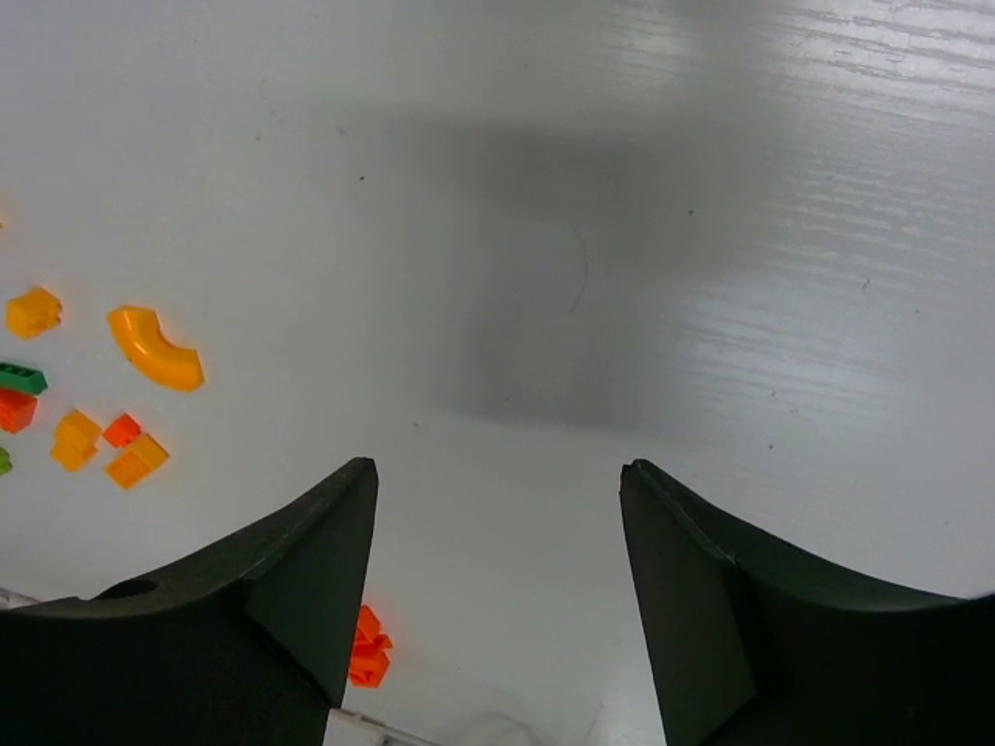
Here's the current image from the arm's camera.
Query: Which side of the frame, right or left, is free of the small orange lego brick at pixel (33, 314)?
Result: right
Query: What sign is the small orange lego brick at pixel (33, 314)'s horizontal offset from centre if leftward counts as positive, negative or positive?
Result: positive
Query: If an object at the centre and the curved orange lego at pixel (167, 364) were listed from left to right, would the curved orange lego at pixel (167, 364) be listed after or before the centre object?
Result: before
